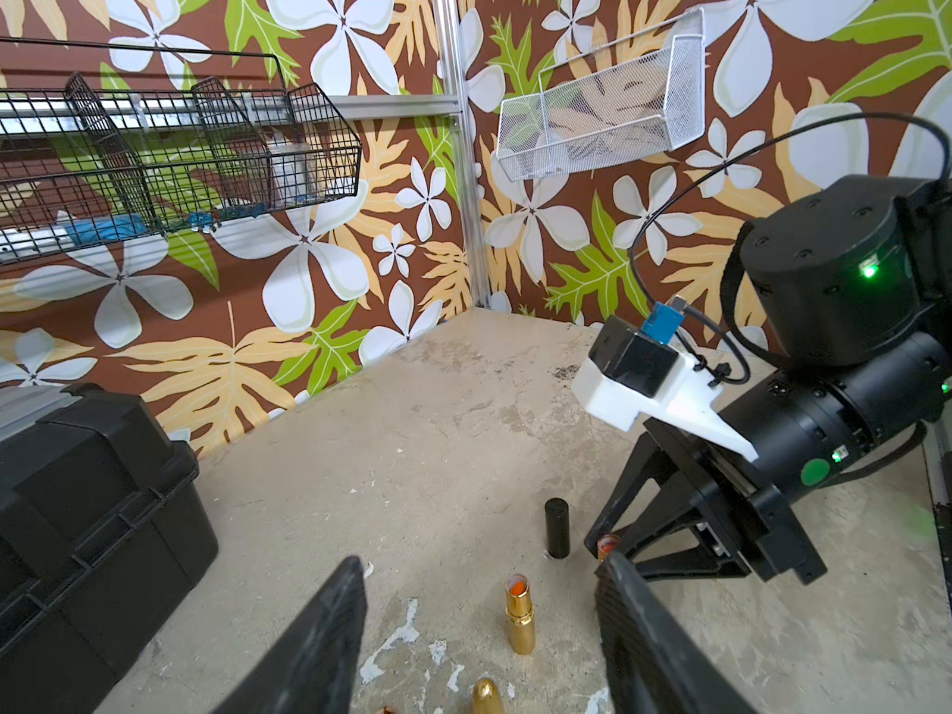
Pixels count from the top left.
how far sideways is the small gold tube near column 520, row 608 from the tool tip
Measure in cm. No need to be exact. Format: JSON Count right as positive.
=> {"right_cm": 2}
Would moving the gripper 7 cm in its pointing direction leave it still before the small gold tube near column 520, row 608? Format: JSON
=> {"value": true}
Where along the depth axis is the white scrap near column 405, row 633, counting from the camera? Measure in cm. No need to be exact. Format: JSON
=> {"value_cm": 31}
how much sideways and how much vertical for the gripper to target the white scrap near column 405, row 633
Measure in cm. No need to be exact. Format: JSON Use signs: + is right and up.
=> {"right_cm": -6, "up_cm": -23}
